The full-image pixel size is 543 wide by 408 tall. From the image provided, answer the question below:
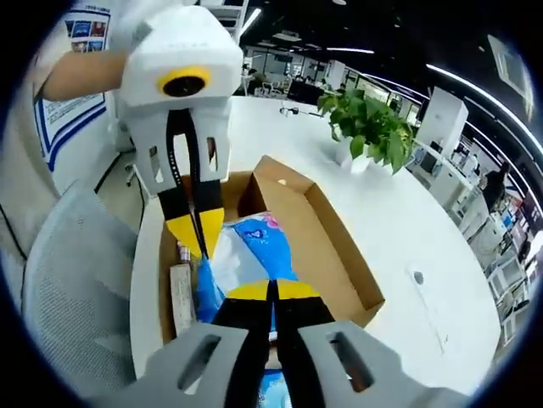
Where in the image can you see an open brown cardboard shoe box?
(333, 248)

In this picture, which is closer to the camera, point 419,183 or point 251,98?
point 419,183

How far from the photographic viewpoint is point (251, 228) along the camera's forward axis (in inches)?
6.78

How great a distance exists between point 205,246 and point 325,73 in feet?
22.367

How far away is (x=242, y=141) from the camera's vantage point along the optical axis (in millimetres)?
637

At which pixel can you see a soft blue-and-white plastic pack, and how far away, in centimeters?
(259, 242), 16.0 centimeters

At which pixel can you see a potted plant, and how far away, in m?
(369, 127), 0.455 m

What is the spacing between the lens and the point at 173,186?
4.55 inches

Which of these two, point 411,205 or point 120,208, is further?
point 120,208

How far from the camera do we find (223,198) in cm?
34.9

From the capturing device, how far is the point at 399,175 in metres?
0.720

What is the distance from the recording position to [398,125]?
42.7 centimetres

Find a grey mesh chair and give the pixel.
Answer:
(76, 272)

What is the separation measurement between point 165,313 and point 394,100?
264.48 inches

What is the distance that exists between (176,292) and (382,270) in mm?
384

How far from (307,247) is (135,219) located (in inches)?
57.02

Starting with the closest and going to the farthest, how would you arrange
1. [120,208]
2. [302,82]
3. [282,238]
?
[282,238], [120,208], [302,82]

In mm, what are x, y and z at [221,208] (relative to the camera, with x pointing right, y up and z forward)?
(-41, -6, 138)

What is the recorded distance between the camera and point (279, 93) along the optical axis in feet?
15.184

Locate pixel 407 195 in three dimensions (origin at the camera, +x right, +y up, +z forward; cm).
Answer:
(56.3, 2.5, 59.0)

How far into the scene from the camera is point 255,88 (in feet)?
14.823
